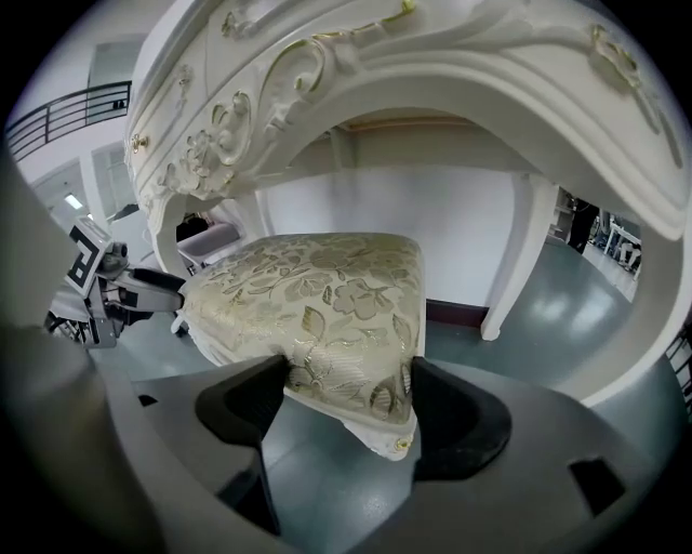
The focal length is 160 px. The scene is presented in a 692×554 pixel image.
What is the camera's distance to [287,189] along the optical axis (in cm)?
58.5

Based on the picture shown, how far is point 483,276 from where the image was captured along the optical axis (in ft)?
1.586

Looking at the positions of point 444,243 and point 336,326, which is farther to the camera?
point 444,243

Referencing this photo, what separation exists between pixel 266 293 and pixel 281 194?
639 mm

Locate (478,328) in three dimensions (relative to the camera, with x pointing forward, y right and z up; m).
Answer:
(0.519, 0.520, -0.188)

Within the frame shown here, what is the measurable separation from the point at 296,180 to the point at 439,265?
2.010ft

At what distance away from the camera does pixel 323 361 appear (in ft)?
0.261

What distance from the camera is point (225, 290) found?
0.126m

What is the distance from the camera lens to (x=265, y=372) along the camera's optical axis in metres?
0.069

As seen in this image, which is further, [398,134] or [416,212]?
[416,212]

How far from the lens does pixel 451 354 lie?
469 millimetres

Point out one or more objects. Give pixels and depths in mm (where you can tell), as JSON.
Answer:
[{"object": "stool", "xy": [313, 291], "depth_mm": 114}, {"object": "table", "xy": [433, 77]}]

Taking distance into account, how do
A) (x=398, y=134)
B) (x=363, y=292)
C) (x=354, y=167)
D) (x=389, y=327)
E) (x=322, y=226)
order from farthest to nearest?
(x=322, y=226)
(x=354, y=167)
(x=398, y=134)
(x=363, y=292)
(x=389, y=327)

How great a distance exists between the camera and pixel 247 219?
612 mm

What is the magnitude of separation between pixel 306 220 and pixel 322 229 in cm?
8.3

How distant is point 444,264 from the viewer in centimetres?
52.6

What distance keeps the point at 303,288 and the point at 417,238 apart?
1.661 ft

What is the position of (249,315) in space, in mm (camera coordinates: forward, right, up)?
(104, -67, -25)
